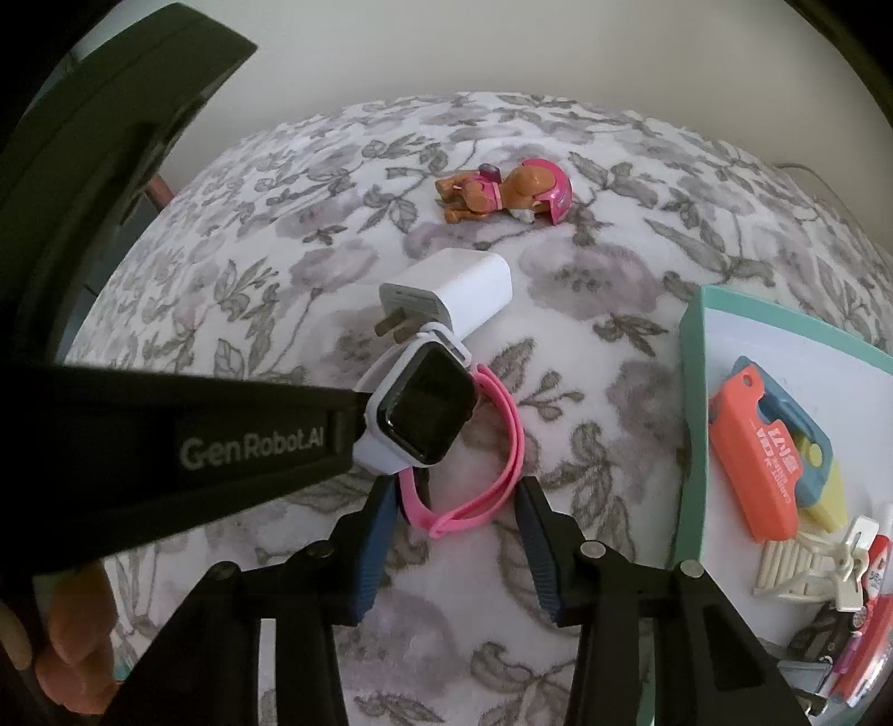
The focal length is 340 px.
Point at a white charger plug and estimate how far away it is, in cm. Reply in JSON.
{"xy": [457, 288], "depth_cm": 12.7}
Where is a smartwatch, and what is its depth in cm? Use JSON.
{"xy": [423, 399], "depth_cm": 11.3}
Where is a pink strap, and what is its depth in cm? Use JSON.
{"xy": [475, 512], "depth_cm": 12.5}
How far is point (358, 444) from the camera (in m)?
0.11
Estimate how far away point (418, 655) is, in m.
0.10
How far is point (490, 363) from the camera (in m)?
0.15
